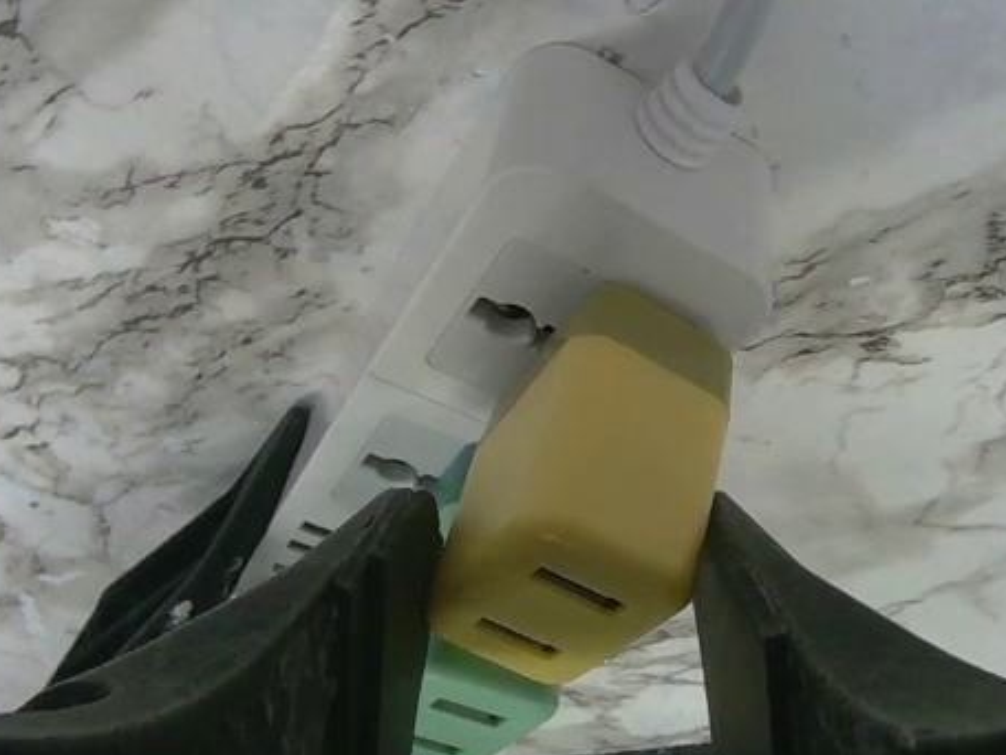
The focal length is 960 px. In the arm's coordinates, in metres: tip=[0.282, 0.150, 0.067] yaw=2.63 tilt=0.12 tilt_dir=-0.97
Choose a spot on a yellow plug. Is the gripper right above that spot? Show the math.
Yellow plug: pixel (576, 535)
Where the gripper would land: (558, 513)
Offset right in the picture ≈ 0.005 m
Offset up in the picture ≈ 0.019 m (measured in the arm's xy plane; from this camera angle, the point appears below the landing spot)
Picture right, in the arm's axes = (cos(yaw), sin(yaw)) = (cos(2.63), sin(2.63)) = (-0.872, 0.490)
Picture up, in the arm's axes = (-sin(yaw), cos(yaw)) = (-0.490, -0.872)
Move = offset right × picture right + offset up × picture up = 0.005 × (-0.872, 0.490) + 0.019 × (-0.490, -0.872) = (-0.014, -0.014) m
Target = tip + move = (0.282, 0.150) + (-0.014, -0.014) = (0.268, 0.136) m
Length of the move = √((-0.014)² + (-0.014)²) = 0.01980 m
Lined up (within 0.02 m)? 0.01980 < 0.02, so yes
